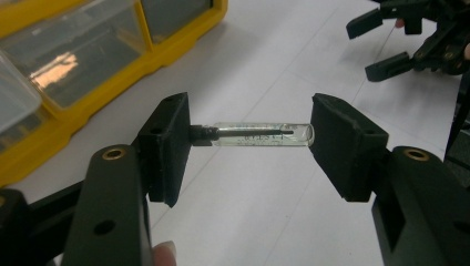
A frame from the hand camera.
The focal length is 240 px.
Q: In the real world, how long is the small vial @ 228,134?
a) 1.7 in b) 1.0 in
A: a)
Q: how far away is the small vial @ 228,134 from the camera in this shot
a) 6.4 in b) 3.6 in c) 11.4 in
A: b)
